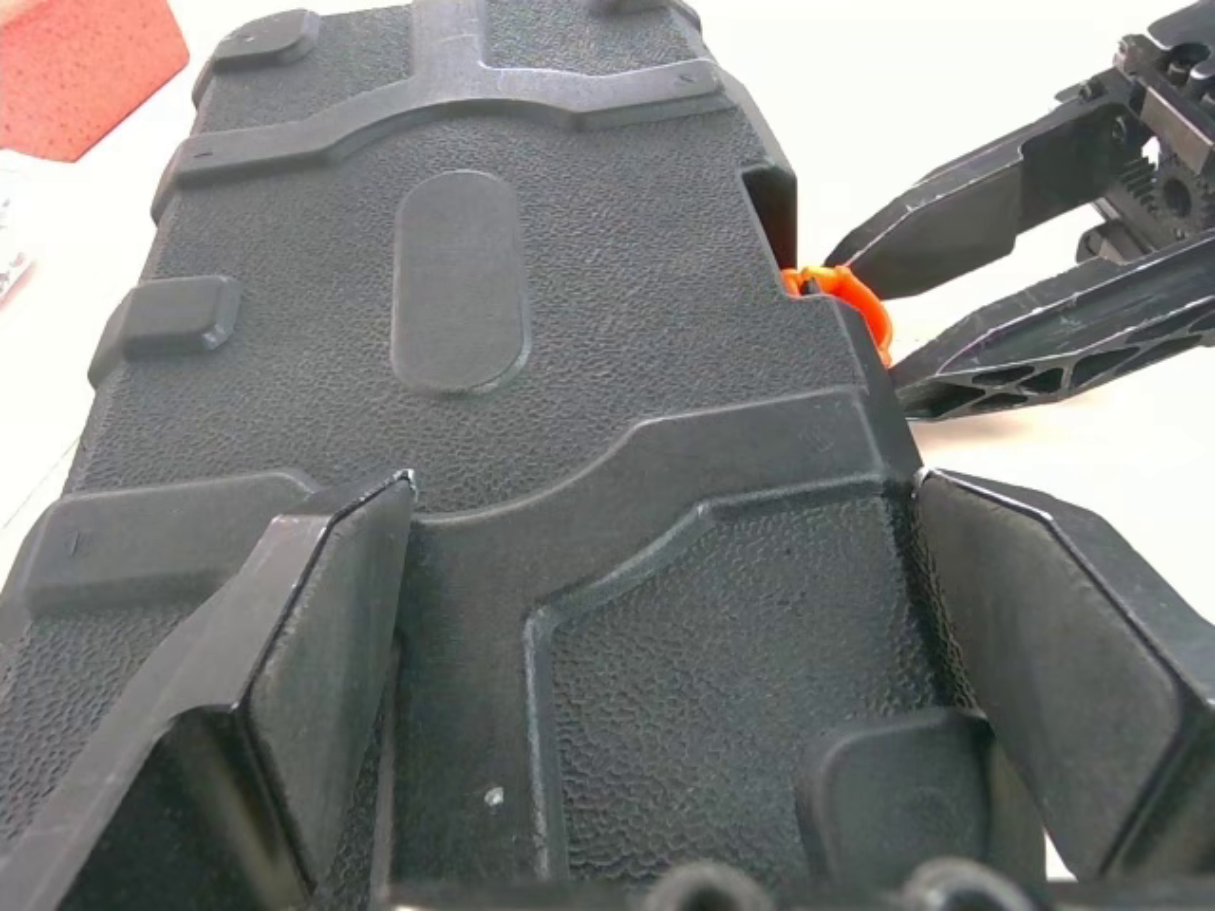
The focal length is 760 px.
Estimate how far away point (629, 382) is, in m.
0.119
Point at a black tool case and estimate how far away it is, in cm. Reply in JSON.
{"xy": [475, 238], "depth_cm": 14.2}
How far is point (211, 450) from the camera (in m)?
0.118
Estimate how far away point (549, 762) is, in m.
0.088
